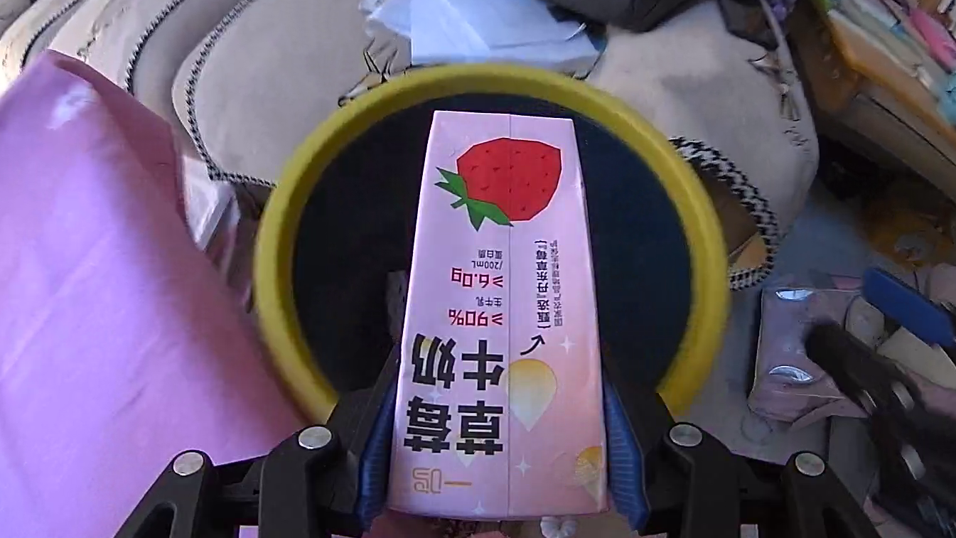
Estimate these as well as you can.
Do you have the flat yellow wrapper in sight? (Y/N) N
